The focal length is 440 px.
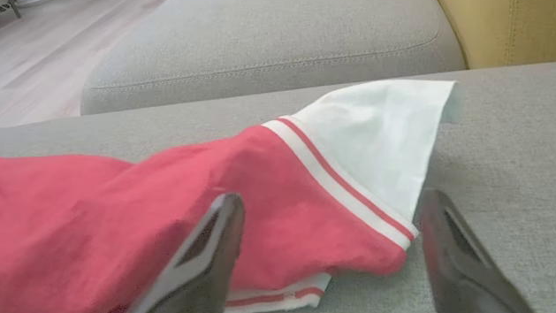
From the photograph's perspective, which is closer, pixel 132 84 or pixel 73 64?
pixel 132 84

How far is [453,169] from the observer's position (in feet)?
0.818

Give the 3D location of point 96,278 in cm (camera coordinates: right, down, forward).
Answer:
(-7.1, 4.8, 17.7)

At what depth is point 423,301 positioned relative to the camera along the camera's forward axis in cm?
18.3

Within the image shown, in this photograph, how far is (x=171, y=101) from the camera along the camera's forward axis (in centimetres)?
61.7

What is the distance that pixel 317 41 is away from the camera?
22.79 inches

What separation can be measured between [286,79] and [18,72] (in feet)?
5.920

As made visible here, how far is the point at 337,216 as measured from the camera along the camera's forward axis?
0.198 meters

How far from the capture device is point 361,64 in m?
0.554

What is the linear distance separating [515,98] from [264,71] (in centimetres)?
34.2

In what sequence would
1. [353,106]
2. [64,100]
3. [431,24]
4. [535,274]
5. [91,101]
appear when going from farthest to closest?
[64,100] → [91,101] → [431,24] → [353,106] → [535,274]

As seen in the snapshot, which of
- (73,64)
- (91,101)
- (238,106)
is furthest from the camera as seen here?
(73,64)

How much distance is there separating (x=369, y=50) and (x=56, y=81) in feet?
5.106

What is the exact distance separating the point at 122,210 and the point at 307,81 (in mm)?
413

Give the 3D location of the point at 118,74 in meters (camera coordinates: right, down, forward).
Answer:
(-0.223, -0.115, 0.646)

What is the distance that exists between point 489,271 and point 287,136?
14.3 centimetres

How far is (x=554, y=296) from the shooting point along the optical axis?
0.171 metres

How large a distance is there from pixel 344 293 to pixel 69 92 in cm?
166.0

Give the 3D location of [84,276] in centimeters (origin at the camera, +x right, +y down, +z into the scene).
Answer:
(-7.6, 4.8, 17.9)

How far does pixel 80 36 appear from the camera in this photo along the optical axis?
2.250 meters

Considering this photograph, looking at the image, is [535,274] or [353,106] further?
[353,106]

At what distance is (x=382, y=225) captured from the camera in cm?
19.8

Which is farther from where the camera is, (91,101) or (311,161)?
(91,101)
